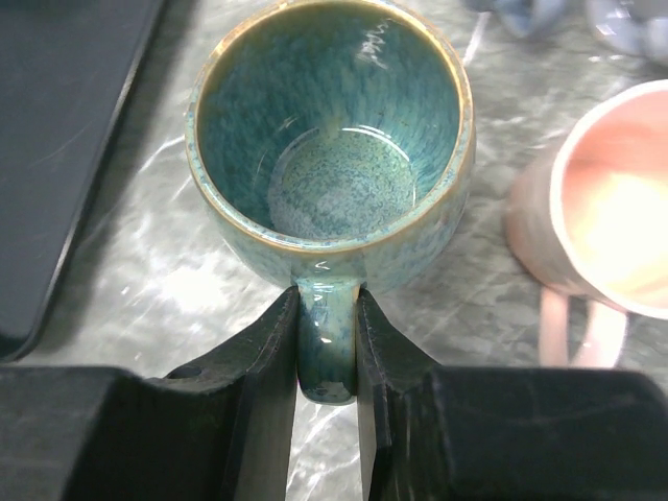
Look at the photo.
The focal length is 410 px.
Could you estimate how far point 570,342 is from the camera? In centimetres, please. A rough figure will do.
23 centimetres
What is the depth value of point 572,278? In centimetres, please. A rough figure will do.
16 centimetres
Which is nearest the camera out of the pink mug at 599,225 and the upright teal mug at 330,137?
the upright teal mug
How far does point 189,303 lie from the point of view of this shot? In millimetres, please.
268 millimetres
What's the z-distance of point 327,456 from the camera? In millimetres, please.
253 millimetres
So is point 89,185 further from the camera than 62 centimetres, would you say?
no
